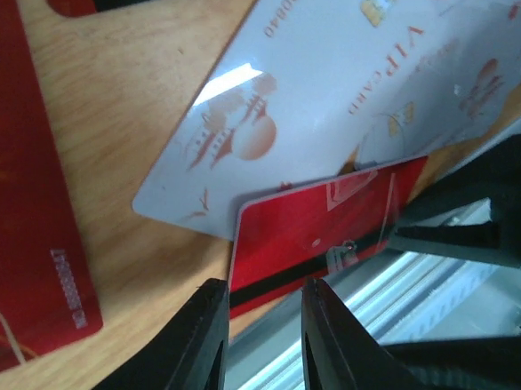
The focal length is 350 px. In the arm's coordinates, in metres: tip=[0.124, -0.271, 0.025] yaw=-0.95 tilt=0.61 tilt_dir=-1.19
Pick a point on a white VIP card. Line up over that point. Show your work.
White VIP card: pixel (337, 88)
Going straight down, the gripper lands at: (237, 261)
Error right in the picture ~ 0.032 m
Error up in the picture ~ 0.048 m
Picture right, in the arm's axes = (cos(yaw), sin(yaw)) = (cos(-0.95), sin(-0.95)) = (0.582, -0.813)
Picture up, in the arm's axes = (-sin(yaw), cos(yaw)) = (0.813, 0.582)
Move = error right * picture right + error up * picture up = 0.032 * (0.582, -0.813) + 0.048 * (0.813, 0.582) = (0.058, 0.002) m
Target = tip + move = (0.124, -0.271) + (0.058, 0.002) = (0.182, -0.269) m
Length of the move = sqrt(0.058**2 + 0.002**2) = 0.058 m
Already lined up (within 0.02 m)? 0.058 >= 0.02, so no
